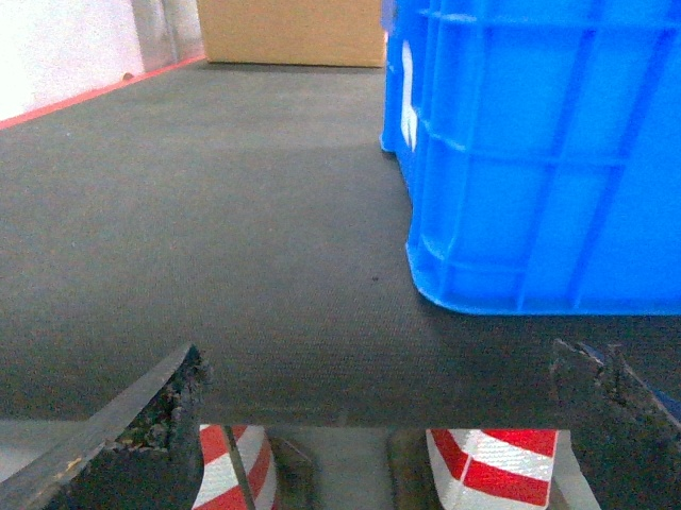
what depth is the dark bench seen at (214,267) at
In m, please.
0.274 meters
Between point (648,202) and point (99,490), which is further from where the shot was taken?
Point (648,202)
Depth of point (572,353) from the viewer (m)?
0.094 meters
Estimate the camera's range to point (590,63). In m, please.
0.163 meters
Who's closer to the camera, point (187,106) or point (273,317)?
Point (273,317)
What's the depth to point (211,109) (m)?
0.670 meters
